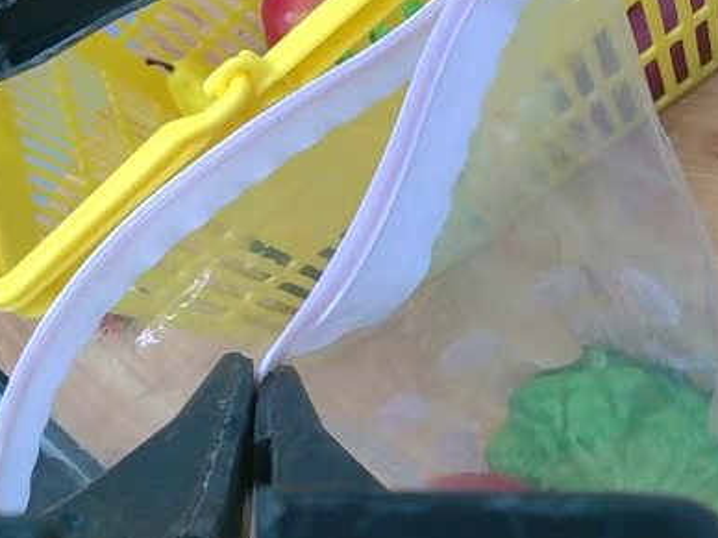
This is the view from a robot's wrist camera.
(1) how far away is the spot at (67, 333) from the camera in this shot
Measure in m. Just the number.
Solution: 0.164
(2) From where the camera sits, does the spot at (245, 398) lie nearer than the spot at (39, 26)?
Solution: yes
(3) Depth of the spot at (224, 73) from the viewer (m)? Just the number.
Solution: 0.284
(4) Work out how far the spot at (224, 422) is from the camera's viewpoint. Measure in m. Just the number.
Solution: 0.106
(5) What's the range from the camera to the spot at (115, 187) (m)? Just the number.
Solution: 0.302
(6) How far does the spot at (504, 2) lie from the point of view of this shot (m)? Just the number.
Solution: 0.158
